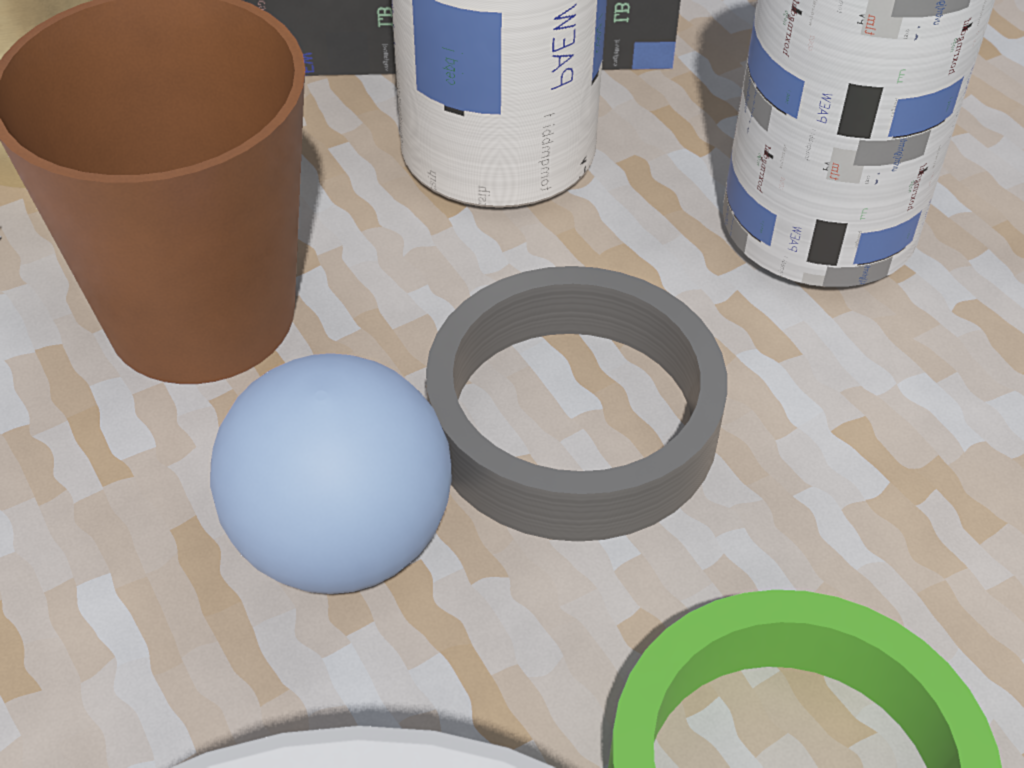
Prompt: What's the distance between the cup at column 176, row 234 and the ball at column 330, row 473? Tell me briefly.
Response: 3.4 inches

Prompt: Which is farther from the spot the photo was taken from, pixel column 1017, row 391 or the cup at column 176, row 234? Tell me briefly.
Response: Pixel column 1017, row 391, I'd say.

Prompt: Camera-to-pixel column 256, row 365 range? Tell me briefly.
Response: Pixel column 256, row 365 sits about 18.1 inches away.

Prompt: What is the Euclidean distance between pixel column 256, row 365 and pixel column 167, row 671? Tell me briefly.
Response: 4.5 inches

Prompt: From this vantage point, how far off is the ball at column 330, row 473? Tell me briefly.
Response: About 14.0 inches from the camera.

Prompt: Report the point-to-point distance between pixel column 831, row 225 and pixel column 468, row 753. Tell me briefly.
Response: Approximately 9.9 inches.

